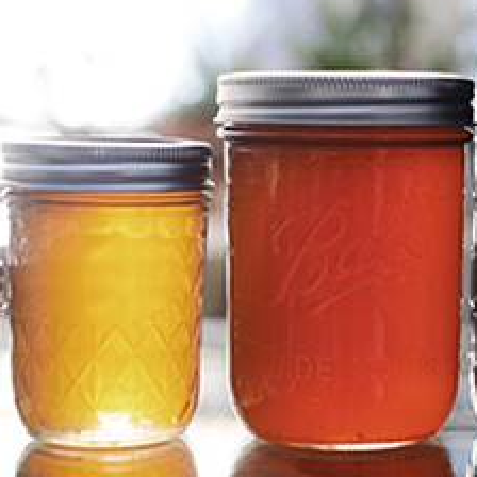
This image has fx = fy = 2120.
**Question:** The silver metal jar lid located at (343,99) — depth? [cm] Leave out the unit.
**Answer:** 71.8

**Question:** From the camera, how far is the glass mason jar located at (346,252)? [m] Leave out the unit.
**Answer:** 0.721

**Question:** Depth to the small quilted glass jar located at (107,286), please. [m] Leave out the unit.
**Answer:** 0.729

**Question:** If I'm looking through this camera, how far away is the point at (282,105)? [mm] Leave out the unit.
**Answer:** 727

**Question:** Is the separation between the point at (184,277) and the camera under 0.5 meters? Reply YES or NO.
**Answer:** NO

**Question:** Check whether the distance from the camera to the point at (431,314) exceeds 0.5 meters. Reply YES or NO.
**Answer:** YES

